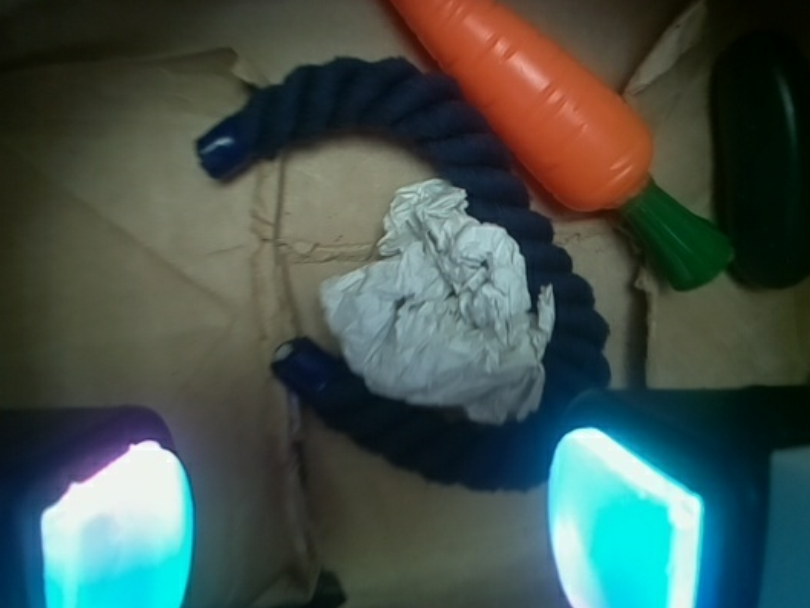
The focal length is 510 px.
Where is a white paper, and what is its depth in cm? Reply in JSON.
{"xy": [444, 299], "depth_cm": 11.5}
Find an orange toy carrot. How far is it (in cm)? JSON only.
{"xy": [519, 77], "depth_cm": 12.3}
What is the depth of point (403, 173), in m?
0.145
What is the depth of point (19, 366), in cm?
14.0
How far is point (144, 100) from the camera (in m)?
0.141
